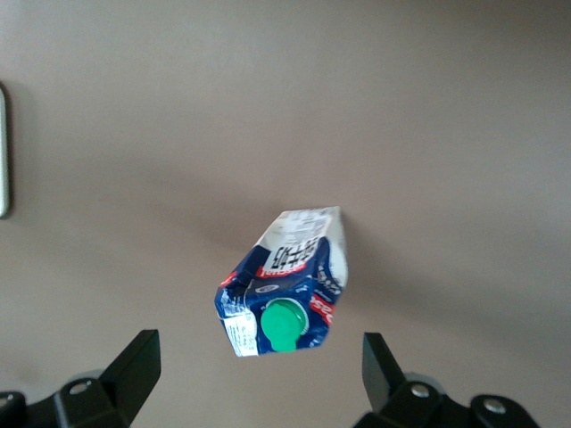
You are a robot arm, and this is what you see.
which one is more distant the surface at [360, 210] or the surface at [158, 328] Of the surface at [360, 210] and the surface at [158, 328], the more remote from the camera is the surface at [158, 328].
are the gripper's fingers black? yes, they're black
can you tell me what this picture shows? a small blue and white carton with a green cap sits on a plain greyish-beige surface, with two black gripper fingers at the bottom of the view.
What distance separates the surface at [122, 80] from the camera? The camera is separated from the surface at [122, 80] by 0.443m.
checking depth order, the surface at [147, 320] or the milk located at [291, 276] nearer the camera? When the surface at [147, 320] and the milk located at [291, 276] are compared by distance to the camera, the closer is the milk located at [291, 276].
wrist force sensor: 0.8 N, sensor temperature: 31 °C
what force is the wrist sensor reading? 0.8 N
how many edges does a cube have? 12 edges
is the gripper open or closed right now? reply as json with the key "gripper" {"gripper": "open"}
